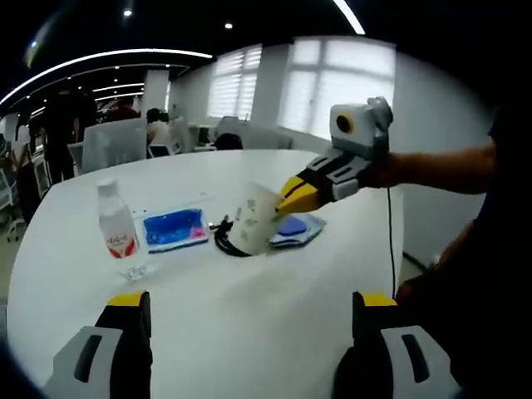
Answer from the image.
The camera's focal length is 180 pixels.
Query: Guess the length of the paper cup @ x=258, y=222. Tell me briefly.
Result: That's around 82 mm.
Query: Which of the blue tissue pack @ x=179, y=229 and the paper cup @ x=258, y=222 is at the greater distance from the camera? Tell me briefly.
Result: The blue tissue pack is the farther one.
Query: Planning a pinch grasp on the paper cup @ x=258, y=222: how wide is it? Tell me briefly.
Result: Just about 54 mm.
